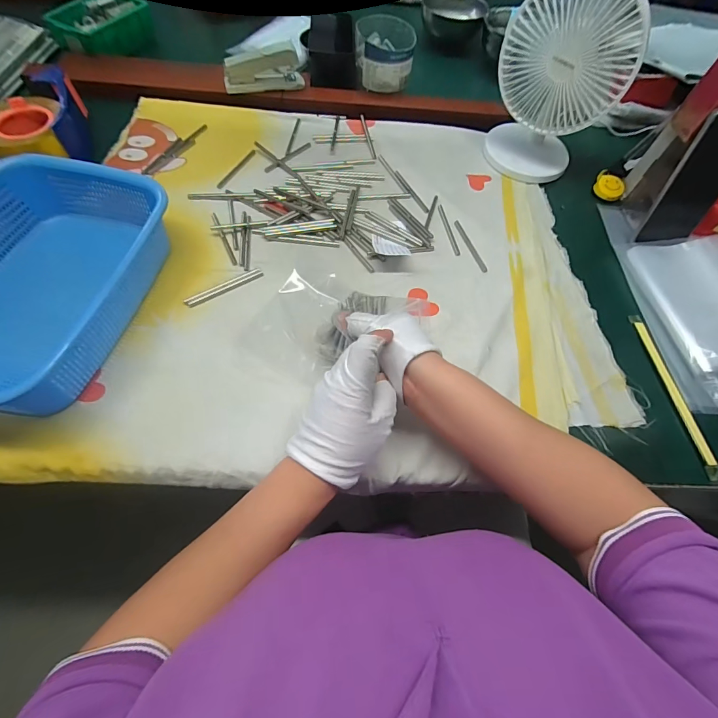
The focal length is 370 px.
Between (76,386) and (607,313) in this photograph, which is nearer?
(76,386)

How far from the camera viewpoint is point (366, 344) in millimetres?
287

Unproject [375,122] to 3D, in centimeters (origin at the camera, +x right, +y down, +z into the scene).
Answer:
(2.7, -38.4, 60.5)

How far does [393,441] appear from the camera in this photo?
0.36 meters

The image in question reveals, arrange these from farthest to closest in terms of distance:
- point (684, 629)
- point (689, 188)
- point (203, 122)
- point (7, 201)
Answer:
point (203, 122) > point (689, 188) > point (7, 201) > point (684, 629)

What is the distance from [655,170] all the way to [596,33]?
186mm

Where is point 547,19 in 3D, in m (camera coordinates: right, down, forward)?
(0.225, -0.405, 0.441)

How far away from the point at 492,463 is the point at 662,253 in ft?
1.40

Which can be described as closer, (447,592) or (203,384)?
(447,592)

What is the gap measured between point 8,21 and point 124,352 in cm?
65.1

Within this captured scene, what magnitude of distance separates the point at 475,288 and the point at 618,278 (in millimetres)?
201

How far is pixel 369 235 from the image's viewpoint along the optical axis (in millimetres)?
494

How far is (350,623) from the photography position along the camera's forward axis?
0.20 m

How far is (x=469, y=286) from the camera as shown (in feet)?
1.54

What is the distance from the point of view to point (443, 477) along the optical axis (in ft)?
1.17

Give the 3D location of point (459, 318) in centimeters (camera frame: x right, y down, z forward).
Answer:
(12.1, -4.9, 44.5)

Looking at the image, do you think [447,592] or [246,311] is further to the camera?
[246,311]

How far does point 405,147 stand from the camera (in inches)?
22.93

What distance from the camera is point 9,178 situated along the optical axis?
1.332ft

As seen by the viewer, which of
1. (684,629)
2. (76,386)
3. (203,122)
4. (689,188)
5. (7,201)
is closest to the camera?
(684,629)

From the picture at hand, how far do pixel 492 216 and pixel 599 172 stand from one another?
20.7 cm

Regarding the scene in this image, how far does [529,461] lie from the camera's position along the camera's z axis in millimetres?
286

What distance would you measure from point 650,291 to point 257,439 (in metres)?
0.52
